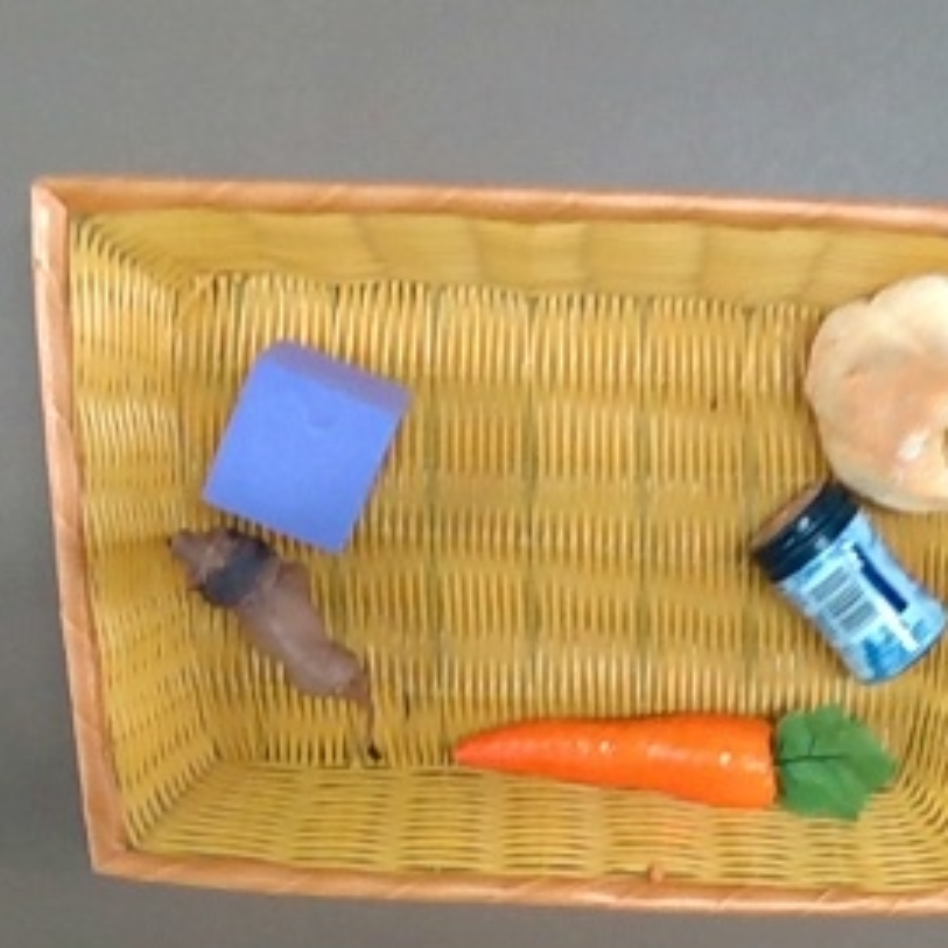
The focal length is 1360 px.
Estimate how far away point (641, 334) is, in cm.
57.6
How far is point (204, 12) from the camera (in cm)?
55.5
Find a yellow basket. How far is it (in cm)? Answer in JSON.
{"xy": [596, 351], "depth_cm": 57.8}
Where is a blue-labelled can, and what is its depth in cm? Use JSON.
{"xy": [820, 547], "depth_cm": 55.3}
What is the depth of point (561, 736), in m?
0.599
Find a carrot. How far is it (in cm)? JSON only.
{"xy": [820, 764], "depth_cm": 58.3}
